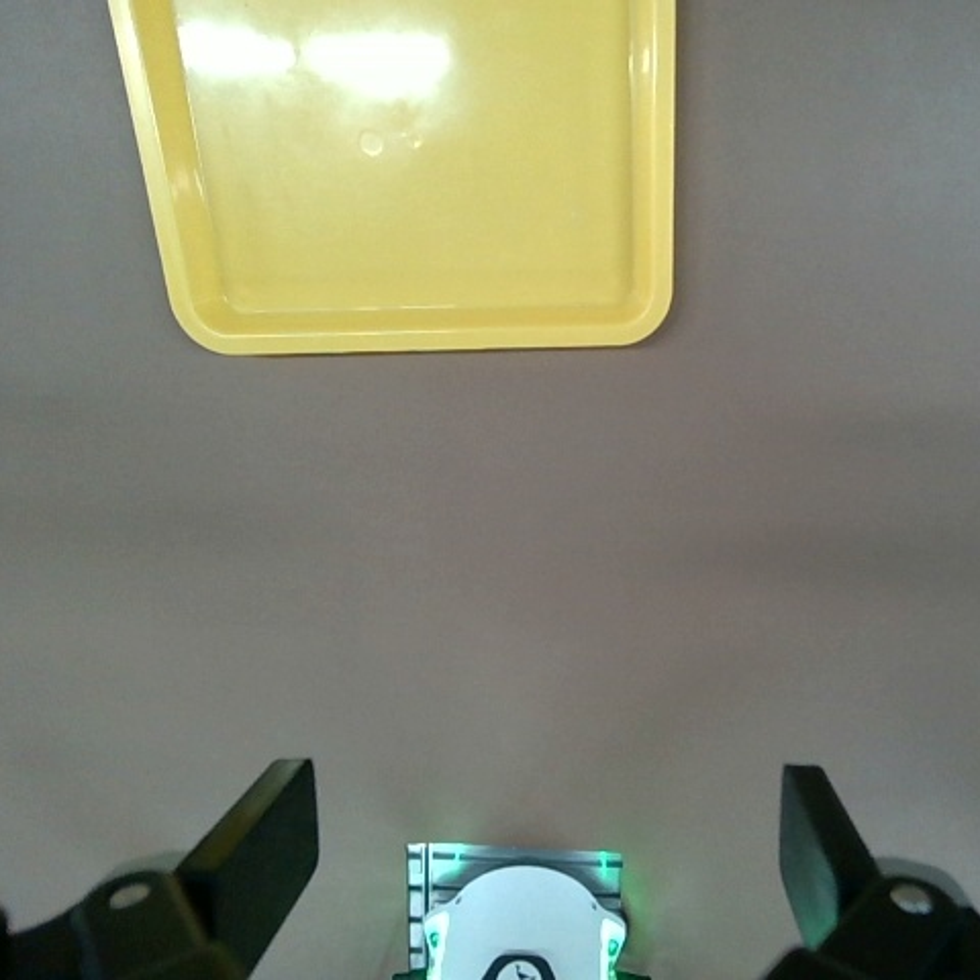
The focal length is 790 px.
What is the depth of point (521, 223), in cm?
53.2
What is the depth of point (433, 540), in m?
0.608
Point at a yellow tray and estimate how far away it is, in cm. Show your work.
Position in the image: (411, 164)
Edge pixels: (145, 177), (674, 177)
Apparent size = 674 - 145 = 529 px
Real size ≈ 33.3 cm
Distance = focal length × real size / apparent size = 790 × 33.3 / 529 = 49.7 cm
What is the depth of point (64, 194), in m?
0.521
